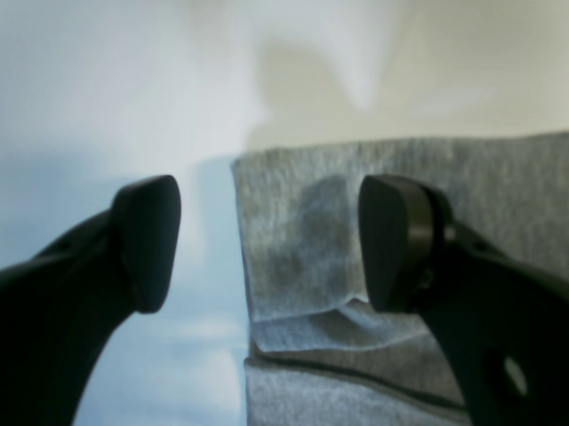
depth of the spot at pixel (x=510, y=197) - 131 millimeters
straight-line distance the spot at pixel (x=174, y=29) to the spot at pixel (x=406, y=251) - 151 millimeters
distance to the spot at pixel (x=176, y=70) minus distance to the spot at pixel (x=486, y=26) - 39 millimeters
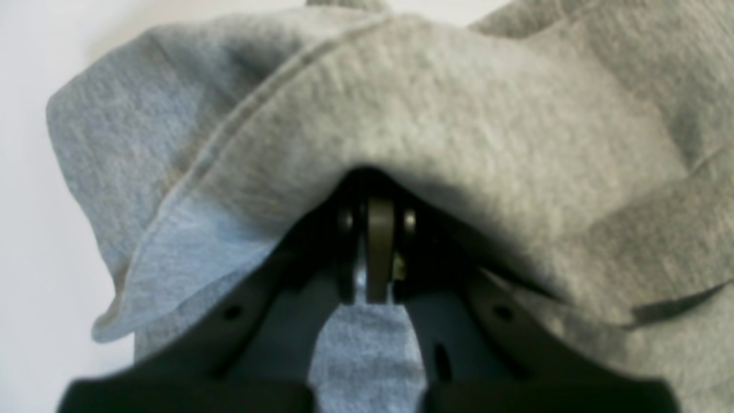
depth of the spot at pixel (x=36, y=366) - 164 millimeters
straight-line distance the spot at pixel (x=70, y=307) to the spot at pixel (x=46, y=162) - 70 millimeters
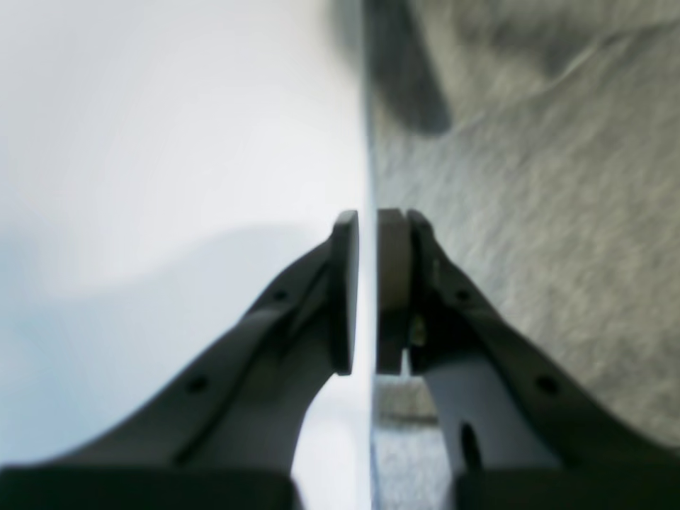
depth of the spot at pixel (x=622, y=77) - 129 millimeters
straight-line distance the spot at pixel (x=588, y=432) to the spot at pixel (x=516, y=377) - 13 millimeters
